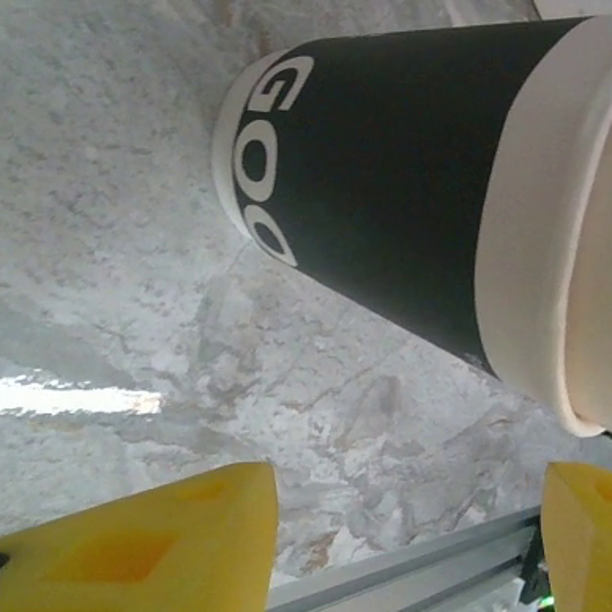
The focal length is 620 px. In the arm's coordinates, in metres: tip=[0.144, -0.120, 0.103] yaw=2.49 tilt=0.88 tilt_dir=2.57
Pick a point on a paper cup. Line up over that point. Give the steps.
Paper cup: pixel (559, 197)
Where the gripper would land: (98, 308)
Error right in the picture ~ 0.025 m
Error up in the picture ~ 0.041 m
Picture right, in the arm's axes = (cos(yaw), sin(yaw)) = (cos(2.49), sin(2.49)) = (-0.795, 0.606)
Picture up, in the arm's axes = (-sin(yaw), cos(yaw)) = (-0.606, -0.795)
Move = error right * picture right + error up * picture up = 0.025 * (-0.795, 0.606) + 0.041 * (-0.606, -0.795) = (-0.045, -0.017) m
Target = tip + move = (0.144, -0.120) + (-0.045, -0.017) = (0.099, -0.137) m
Length of the move = sqrt((-0.045)**2 + (-0.017)**2) = 0.048 m
Lined up to begin with (within 0.02 m)? 0.048 >= 0.02, so no
